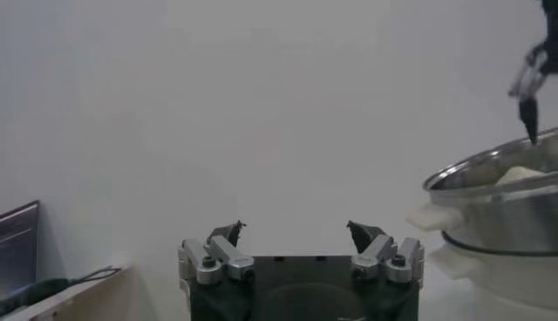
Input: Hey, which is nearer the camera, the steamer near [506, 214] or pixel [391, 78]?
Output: The steamer near [506, 214]
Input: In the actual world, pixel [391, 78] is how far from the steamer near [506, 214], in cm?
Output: 48.7 cm
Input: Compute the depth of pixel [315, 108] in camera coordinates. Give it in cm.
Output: 69.1 cm
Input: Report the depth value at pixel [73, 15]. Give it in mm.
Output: 722 mm
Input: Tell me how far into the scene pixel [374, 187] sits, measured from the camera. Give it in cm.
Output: 68.9 cm
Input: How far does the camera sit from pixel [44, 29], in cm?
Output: 73.1 cm
